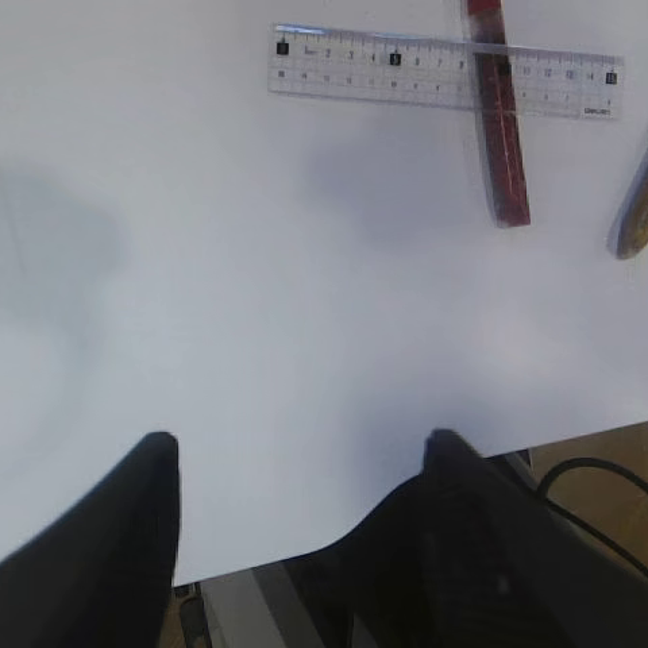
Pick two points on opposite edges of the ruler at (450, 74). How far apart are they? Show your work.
True size ≈ 16.2 cm
Edges: (270, 57), (621, 91)
Size in the image = √((621 − 270)² + (91 − 57)²) = 353 px
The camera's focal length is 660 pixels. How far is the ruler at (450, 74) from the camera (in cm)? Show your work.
Depth = focal length × true size ÷ size in the image = 660 × 16.2 ÷ 353 = 30.3 cm
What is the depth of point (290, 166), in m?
0.299
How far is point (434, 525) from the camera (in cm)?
11.1
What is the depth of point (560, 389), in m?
0.334
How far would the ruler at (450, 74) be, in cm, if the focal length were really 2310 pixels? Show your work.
Depth = focal length × true size ÷ size in the image = 2310 × 16.2 ÷ 353 = 106.0 cm
